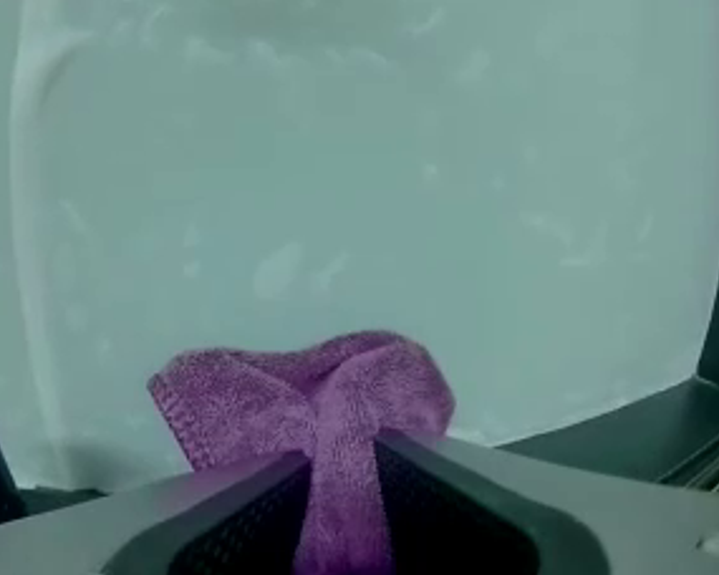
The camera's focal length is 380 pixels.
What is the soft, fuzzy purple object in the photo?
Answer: It is a cloth, held in the jaws of the gripper.
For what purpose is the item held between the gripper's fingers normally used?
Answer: Wiping and drying surfaces
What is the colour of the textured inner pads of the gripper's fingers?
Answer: Black
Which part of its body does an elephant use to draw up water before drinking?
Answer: An elephant uses its trunk to draw up water before squirting it into its mouth.
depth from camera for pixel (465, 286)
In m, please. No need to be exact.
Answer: 0.14
